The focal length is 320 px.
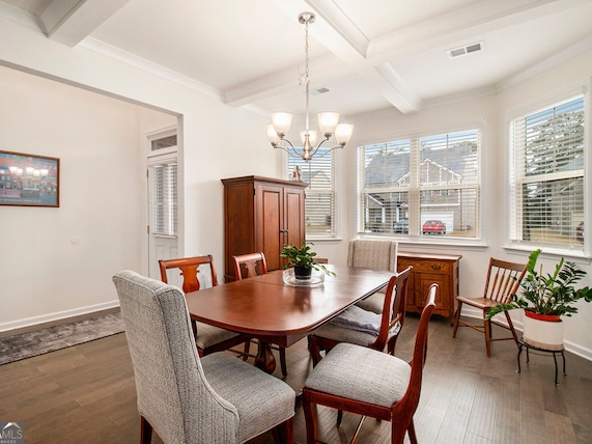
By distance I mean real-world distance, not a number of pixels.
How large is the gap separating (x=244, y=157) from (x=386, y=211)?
7.43 feet

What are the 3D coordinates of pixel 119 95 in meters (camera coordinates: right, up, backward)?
(-1.70, 1.21, -3.06)

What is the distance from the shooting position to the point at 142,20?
2.54 m

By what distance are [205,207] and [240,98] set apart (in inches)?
55.2

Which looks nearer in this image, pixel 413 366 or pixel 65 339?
pixel 413 366

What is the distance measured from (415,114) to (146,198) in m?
4.12

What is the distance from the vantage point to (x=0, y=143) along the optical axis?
11.5ft

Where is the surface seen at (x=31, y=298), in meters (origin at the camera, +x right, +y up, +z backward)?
(-3.13, -0.90, -3.74)

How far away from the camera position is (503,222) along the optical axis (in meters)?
3.95

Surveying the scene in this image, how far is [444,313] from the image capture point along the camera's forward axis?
12.8 ft

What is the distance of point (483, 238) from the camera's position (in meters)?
4.15

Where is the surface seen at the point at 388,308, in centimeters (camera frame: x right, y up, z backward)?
(52, -49, -183)

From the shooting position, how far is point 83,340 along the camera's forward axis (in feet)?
10.8

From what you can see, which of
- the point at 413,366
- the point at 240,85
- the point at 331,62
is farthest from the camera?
the point at 240,85

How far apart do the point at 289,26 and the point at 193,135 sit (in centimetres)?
167

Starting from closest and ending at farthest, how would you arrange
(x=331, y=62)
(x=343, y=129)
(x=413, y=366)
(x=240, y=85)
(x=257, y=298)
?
(x=413, y=366), (x=257, y=298), (x=343, y=129), (x=331, y=62), (x=240, y=85)

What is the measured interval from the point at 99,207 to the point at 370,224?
3939mm

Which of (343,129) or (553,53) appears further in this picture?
(553,53)

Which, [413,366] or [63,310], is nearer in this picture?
[413,366]

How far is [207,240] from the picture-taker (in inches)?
153

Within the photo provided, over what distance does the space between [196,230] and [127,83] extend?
166 cm

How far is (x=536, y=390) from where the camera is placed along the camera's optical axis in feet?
7.92

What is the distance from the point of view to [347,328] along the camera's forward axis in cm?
215
